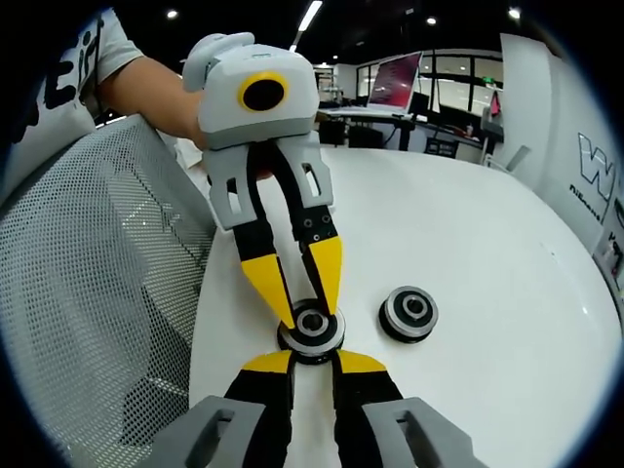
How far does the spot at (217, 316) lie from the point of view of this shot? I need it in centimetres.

In this image, the depth of the spot at (217, 316) is roughly 14.5 centimetres.

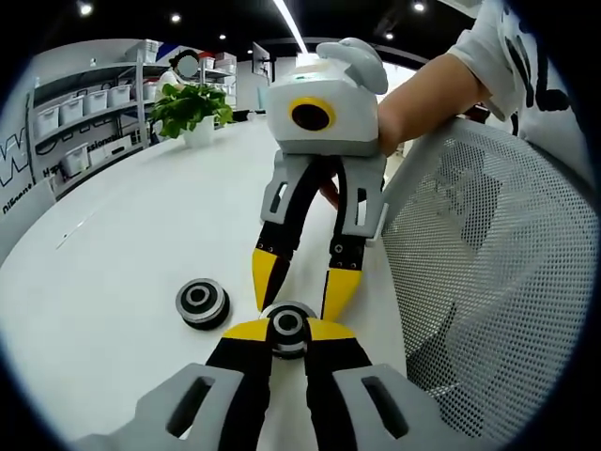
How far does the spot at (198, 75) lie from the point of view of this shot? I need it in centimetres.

In this image, the depth of the spot at (198, 75) is roughly 240.5 centimetres.

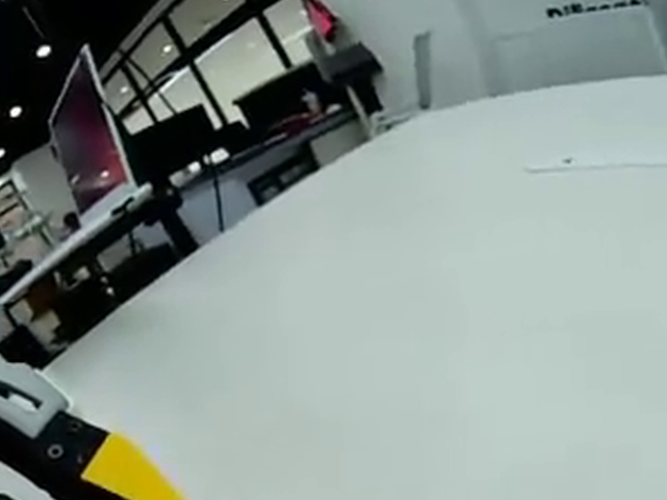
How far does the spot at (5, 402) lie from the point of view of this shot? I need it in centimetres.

In this image, the depth of the spot at (5, 402) is roughly 13.4 centimetres.

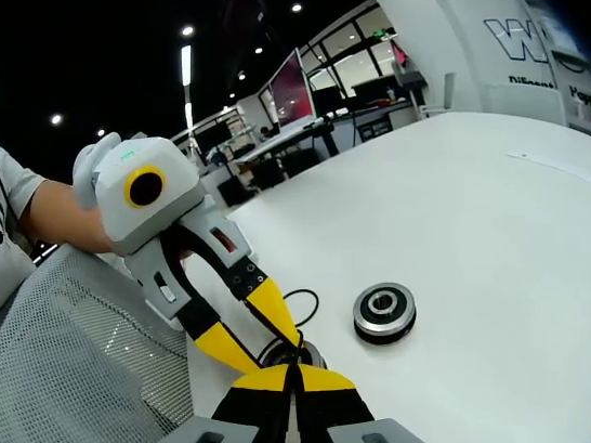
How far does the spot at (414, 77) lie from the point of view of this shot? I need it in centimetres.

In this image, the depth of the spot at (414, 77) is roughly 171.3 centimetres.

